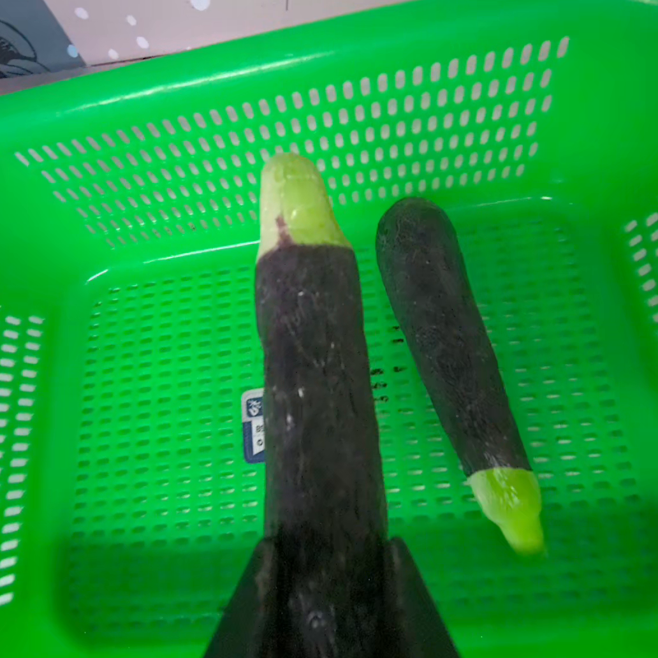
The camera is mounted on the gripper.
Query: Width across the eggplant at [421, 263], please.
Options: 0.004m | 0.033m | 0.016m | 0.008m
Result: 0.033m
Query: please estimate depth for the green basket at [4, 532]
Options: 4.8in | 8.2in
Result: 8.2in
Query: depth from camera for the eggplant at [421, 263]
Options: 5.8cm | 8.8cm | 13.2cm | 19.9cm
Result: 19.9cm
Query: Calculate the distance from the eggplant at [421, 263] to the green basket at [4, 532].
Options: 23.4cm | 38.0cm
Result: 23.4cm
